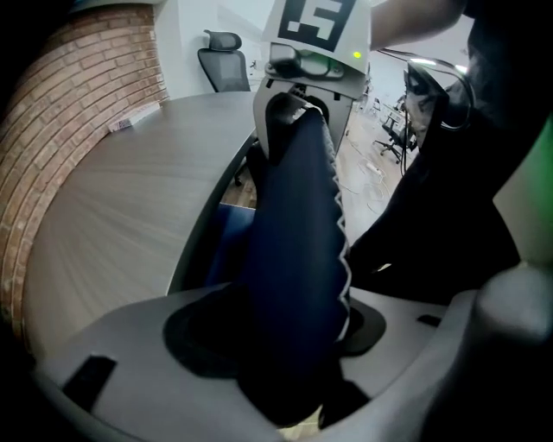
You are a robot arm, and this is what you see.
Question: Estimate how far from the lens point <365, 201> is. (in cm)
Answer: 117.6 centimetres or so.

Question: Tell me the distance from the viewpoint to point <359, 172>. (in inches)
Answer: Around 55.1 inches.

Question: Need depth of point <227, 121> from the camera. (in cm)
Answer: 22.6 centimetres or so.

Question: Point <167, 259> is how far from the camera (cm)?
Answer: It's about 8.9 centimetres away.

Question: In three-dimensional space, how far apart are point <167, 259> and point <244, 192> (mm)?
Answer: Best guess: 1054 millimetres.

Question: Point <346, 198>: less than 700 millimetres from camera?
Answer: no

